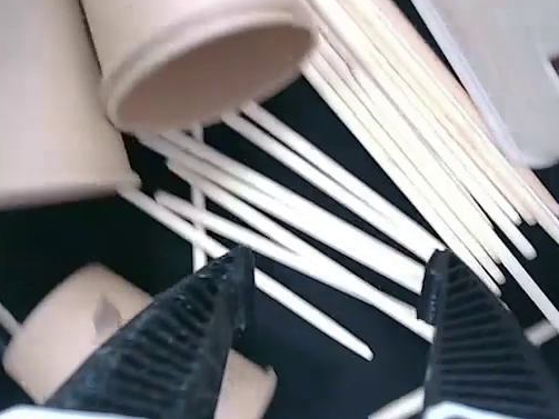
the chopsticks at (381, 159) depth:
0.217 metres
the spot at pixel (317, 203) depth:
0.225 metres
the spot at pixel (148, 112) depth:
0.170 metres
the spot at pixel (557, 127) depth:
0.172 metres
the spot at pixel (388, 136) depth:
0.216 metres
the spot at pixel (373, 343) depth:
0.236 metres
